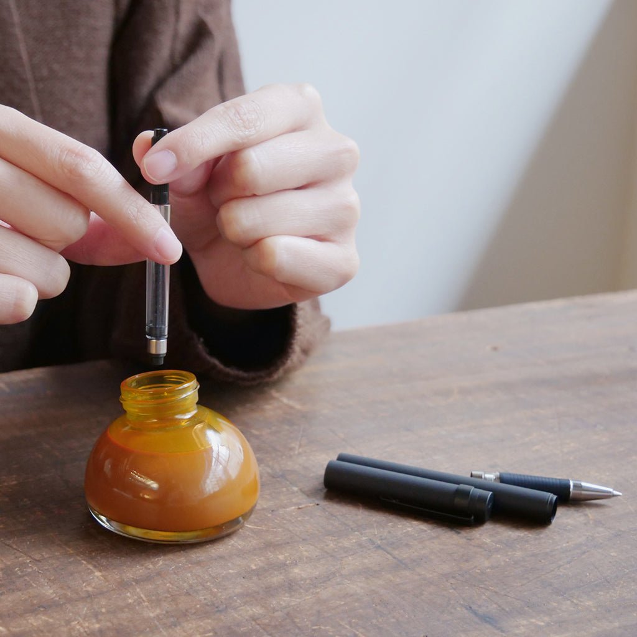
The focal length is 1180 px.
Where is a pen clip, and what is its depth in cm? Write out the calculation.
Pixel: (428, 512)
Edge pixels: (379, 499), (474, 523)
Apparent size = √((474 − 379)² + (523 − 499)²) = 98 px
Physical size ≈ 3.0 cm
Depth = focal length × physical size ÷ apparent size = 1180 × 3.0 ÷ 98 = 36.1 cm
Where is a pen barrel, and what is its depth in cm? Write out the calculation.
Pixel: (501, 492)
Edge pixels: (340, 453), (556, 509)
Apparent size = √((556 − 340)² + (509 − 453)²) = 223 px
Physical size ≈ 6.8 cm
Depth = focal length × physical size ÷ apparent size = 1180 × 6.8 ÷ 223 = 36.0 cm
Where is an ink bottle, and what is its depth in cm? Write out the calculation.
Pixel: (170, 466)
Edge pixels: (121, 385), (226, 534)
Apparent size = √((226 − 121)² + (534 − 385)²) = 182 px
Physical size ≈ 5.4 cm
Depth = focal length × physical size ÷ apparent size = 1180 × 5.4 ÷ 182 = 35.0 cm
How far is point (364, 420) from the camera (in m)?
0.437
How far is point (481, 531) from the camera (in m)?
0.356
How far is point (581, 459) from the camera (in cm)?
40.4
